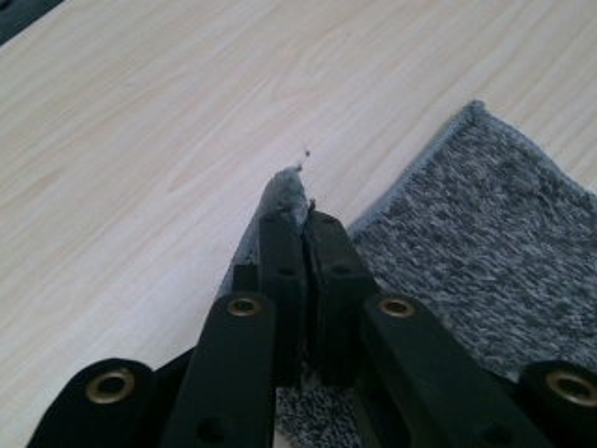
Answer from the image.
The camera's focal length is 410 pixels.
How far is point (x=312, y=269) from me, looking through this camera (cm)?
8.9 centimetres
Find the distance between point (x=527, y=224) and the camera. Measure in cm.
18.6 centimetres
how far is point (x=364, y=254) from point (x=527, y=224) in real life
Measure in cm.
7.2 centimetres
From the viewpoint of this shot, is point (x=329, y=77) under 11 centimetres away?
no
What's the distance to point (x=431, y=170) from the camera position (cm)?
19.8 centimetres
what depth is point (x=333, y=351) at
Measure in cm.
8.0 centimetres
